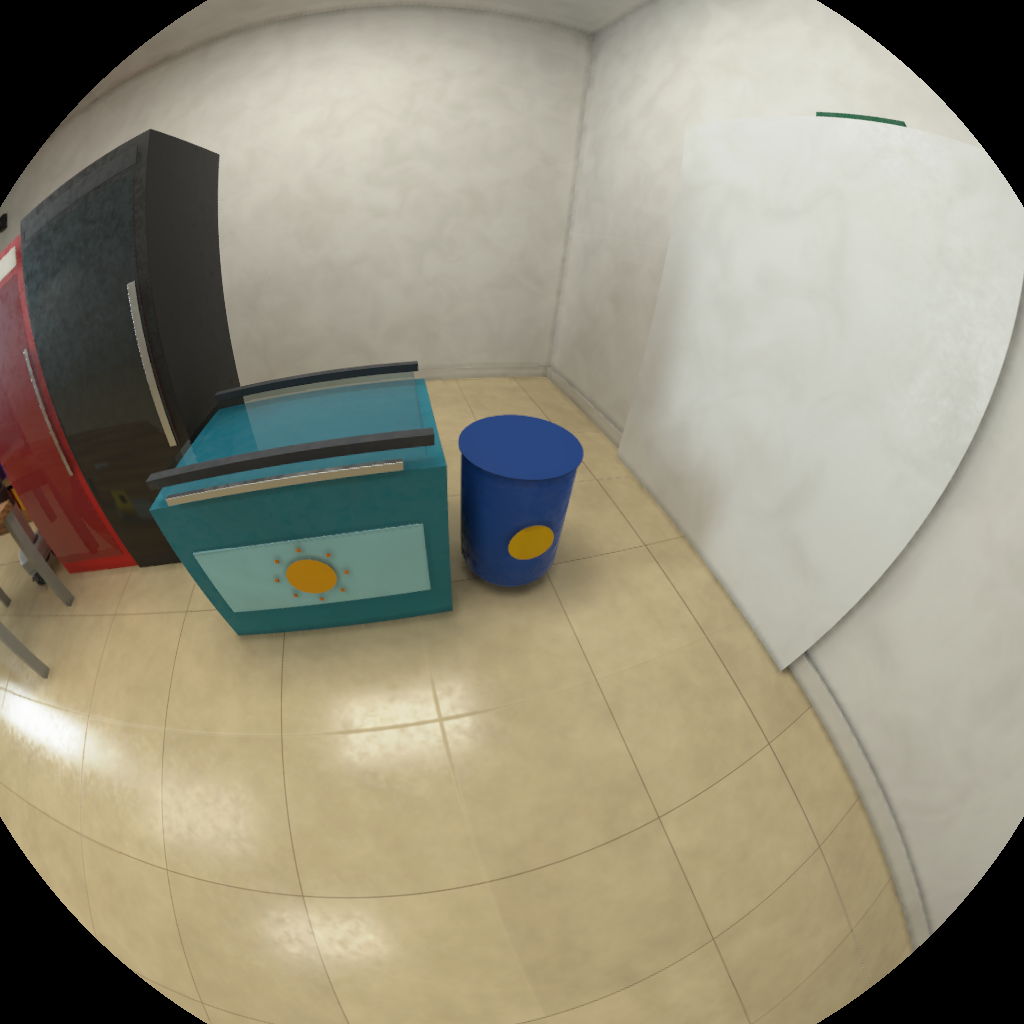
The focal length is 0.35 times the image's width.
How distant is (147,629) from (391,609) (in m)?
1.356

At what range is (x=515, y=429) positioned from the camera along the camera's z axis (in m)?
1.365

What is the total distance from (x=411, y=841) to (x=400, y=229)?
377.7cm

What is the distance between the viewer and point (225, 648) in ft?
3.640

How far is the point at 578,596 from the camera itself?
1.558m

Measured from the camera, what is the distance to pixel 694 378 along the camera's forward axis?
5.432 feet

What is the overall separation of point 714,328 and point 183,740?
2.980 m

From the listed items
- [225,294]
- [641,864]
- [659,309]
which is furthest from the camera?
[225,294]

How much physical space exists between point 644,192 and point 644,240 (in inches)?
15.27

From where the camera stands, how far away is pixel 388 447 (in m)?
0.899

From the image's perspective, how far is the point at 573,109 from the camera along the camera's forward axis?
5.651 ft

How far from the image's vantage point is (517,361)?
11.358 feet

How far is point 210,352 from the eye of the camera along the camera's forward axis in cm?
114.4

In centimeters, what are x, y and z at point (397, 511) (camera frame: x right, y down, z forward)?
(-33.7, -0.1, 102.2)

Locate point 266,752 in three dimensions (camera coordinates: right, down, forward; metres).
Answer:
(-0.866, 0.848, 0.855)

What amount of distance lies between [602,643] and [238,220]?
13.164 ft

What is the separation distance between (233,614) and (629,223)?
323.1 centimetres

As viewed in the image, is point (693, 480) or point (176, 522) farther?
point (693, 480)

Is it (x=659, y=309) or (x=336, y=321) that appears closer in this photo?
(x=659, y=309)

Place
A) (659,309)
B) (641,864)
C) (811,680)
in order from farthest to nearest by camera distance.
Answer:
(659,309), (811,680), (641,864)

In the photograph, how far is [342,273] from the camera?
2.369 metres

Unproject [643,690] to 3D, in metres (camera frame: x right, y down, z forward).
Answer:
(0.515, 0.698, 1.223)

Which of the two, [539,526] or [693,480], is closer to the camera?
[539,526]
